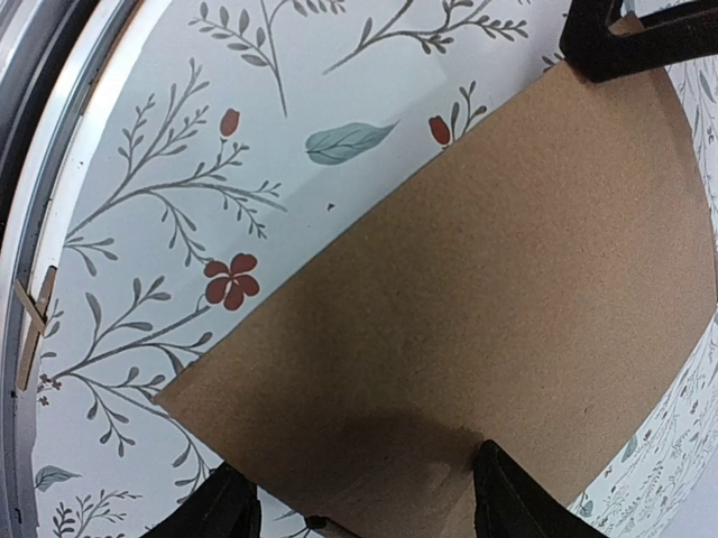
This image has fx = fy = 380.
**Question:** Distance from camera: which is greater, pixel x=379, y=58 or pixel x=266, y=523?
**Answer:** Pixel x=266, y=523

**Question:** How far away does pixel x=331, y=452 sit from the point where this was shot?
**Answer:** 8.1 cm

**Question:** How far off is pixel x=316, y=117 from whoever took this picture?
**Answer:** 11.3 cm

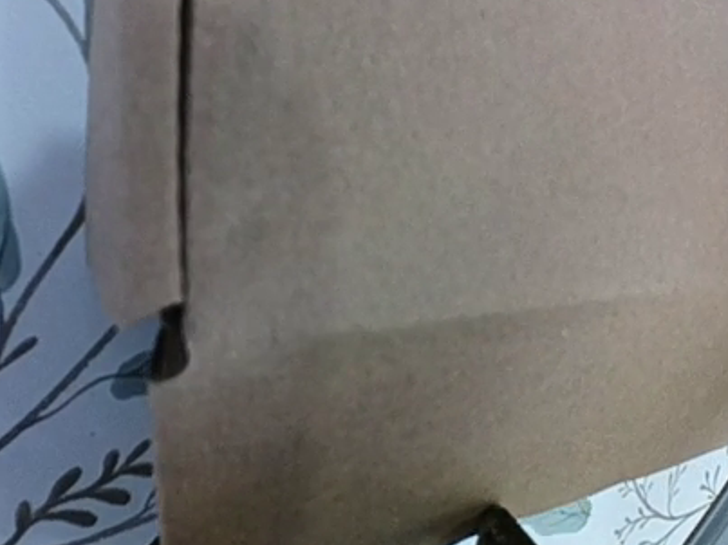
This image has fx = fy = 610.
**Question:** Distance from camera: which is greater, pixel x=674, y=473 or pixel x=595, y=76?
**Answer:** Pixel x=674, y=473

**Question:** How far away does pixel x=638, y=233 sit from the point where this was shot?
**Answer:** 8.1 cm

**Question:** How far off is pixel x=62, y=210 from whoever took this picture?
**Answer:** 8.6 cm

